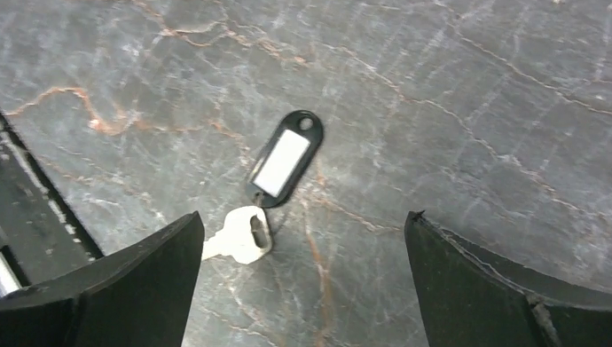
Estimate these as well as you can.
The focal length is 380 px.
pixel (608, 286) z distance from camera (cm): 13
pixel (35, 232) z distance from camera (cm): 22
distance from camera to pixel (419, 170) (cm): 16
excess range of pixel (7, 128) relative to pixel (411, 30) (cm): 7
